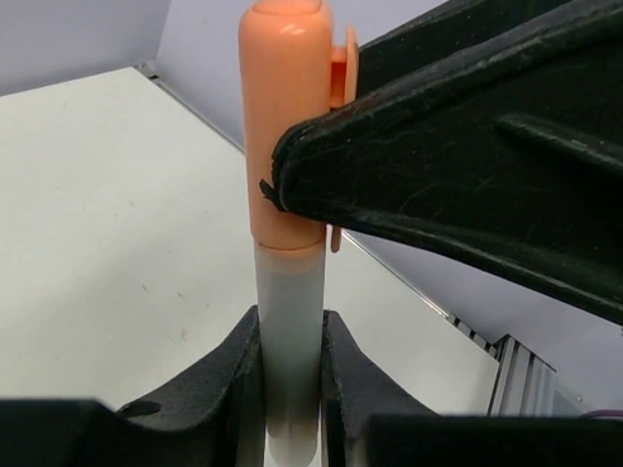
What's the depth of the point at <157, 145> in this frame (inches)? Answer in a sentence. The point at <157, 145> lies at roughly 26.1 inches from the camera.
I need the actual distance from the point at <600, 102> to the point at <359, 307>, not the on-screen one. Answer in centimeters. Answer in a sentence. The real-world distance between the point at <600, 102> and the point at <359, 307> is approximately 57.6 centimeters.
